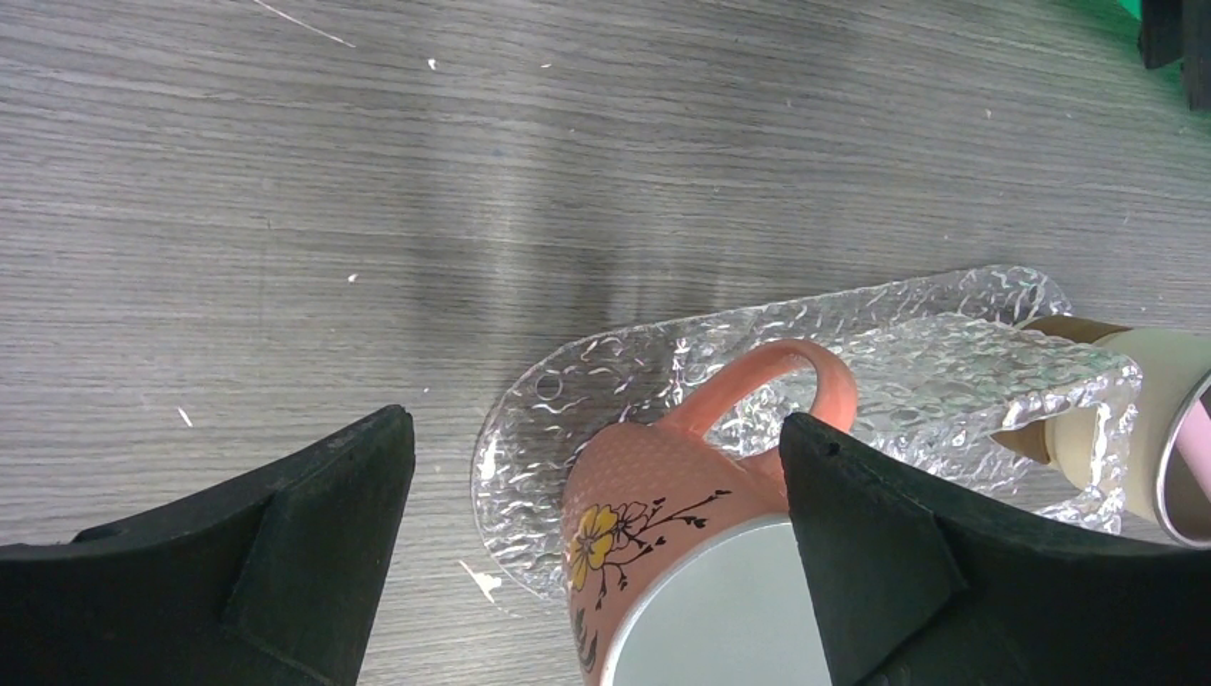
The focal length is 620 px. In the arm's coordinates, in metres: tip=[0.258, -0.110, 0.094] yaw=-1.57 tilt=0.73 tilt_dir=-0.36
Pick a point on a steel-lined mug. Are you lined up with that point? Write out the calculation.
Steel-lined mug: pixel (674, 528)
Where the gripper would land if lowered straight down: (531, 354)
Error right in the picture ≈ 0.015 m
Error up in the picture ≈ -0.024 m
Picture right, in the arm's axes = (cos(yaw), sin(yaw)) = (cos(-1.57), sin(-1.57)) = (0.001, -1.000)
Picture up, in the arm's axes = (-sin(yaw), cos(yaw)) = (1.000, 0.001)
Move = error right * picture right + error up * picture up = 0.015 * (0.001, -1.000) + (-0.024) * (1.000, 0.001) = (-0.024, -0.015) m
Target = tip + move = (0.258, -0.110) + (-0.024, -0.015) = (0.234, -0.125) m
Distance to move = sqrt((-0.024)^2 + (-0.015)^2) = 0.028 m
Lined up (within 0.02 m)? 0.028 >= 0.02, so no
